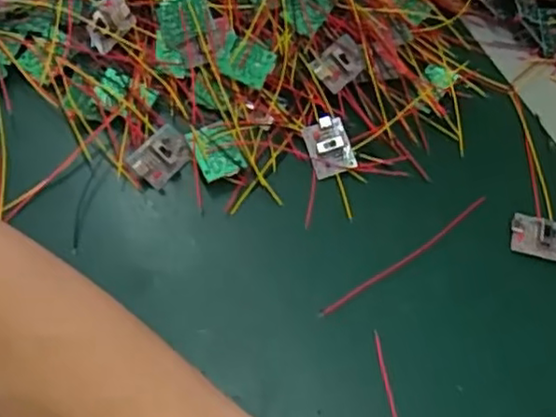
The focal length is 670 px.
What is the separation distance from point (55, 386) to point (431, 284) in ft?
0.67

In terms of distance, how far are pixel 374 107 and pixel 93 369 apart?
0.800 ft

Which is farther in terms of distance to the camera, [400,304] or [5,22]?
[5,22]

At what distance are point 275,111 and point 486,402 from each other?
212 millimetres

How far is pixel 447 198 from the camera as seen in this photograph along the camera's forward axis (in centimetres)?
41.4

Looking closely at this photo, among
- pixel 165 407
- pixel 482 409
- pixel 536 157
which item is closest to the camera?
pixel 165 407

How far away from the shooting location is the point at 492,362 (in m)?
0.36

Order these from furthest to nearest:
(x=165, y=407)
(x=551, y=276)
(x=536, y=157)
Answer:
(x=536, y=157) > (x=551, y=276) > (x=165, y=407)

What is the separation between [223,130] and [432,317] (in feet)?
0.55

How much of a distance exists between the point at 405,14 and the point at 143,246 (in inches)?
9.16

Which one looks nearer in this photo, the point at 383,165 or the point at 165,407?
the point at 165,407

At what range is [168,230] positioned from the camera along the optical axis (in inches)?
15.77

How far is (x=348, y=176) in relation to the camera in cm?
41.8

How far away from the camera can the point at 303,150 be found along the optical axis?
0.43 m

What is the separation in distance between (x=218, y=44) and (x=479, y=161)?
18.5 cm

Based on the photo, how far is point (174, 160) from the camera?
41.2cm

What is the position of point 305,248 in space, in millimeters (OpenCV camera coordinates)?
(16, 22, 393)

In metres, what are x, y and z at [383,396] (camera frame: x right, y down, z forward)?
(0.055, 0.096, 0.352)

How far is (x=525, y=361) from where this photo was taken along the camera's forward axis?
36.3cm

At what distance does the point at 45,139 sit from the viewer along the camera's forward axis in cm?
43.3

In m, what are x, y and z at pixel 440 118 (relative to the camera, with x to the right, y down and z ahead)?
(0.107, -0.059, 0.435)

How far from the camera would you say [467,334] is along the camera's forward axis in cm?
37.3

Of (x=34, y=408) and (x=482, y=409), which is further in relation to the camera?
(x=482, y=409)
